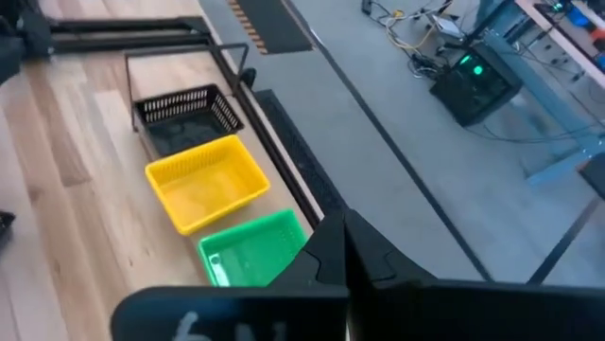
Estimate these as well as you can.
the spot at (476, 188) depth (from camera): 2.32 m
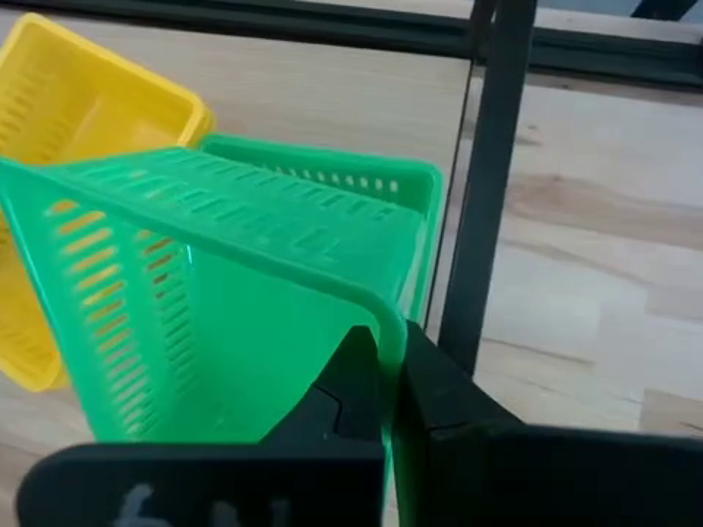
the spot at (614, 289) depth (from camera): 0.29 m
